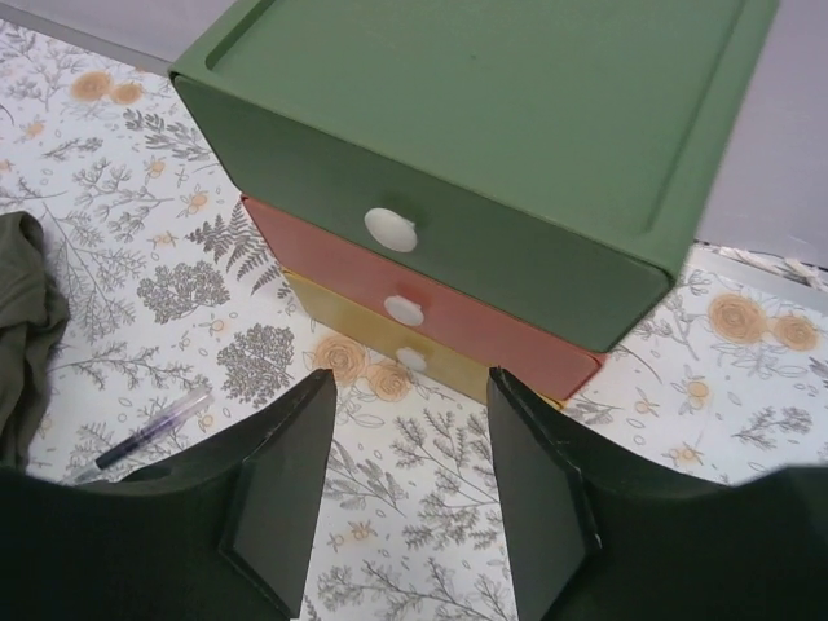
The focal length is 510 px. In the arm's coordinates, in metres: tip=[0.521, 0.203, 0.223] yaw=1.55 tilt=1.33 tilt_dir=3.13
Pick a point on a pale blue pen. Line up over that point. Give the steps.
Pale blue pen: pixel (199, 400)
Spot straight below the gripper: (427, 483)
Gap right in the image ≈ -0.159 m
Gap up in the image ≈ 0.056 m
Image right, in the arm's axes = (cos(yaw), sin(yaw)) = (cos(1.55), sin(1.55)) = (0.021, 1.000)
Image up, in the arm's axes = (-sin(yaw), cos(yaw)) = (-1.000, 0.021)
Move = gap right * image right + gap up * image up = -0.159 * (0.021, 1.000) + 0.056 * (-1.000, 0.021) = (-0.059, -0.158) m
New position = tip + move = (0.521, 0.203) + (-0.059, -0.158) = (0.462, 0.045) m
Distance to move = sqrt((-0.059)^2 + (-0.158)^2) = 0.169 m
Lined up before the move (within 0.02 m)? 0.169 >= 0.02, so no
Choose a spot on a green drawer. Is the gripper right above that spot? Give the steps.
Green drawer: pixel (545, 136)
Spot straight below the gripper: (427, 483)
Gap right in the image ≈ 0.044 m
Gap up in the image ≈ 0.075 m
Image right, in the arm's axes = (cos(yaw), sin(yaw)) = (cos(1.55), sin(1.55)) = (0.021, 1.000)
Image up, in the arm's axes = (-sin(yaw), cos(yaw)) = (-1.000, 0.021)
Move = gap right * image right + gap up * image up = 0.044 * (0.021, 1.000) + 0.075 * (-1.000, 0.021) = (-0.074, 0.046) m
New position = tip + move = (0.521, 0.203) + (-0.074, 0.046) = (0.447, 0.249) m
Distance to move = sqrt((-0.074)^2 + 0.046^2) = 0.087 m
Lined up (within 0.02 m)? 0.087 >= 0.02, so no
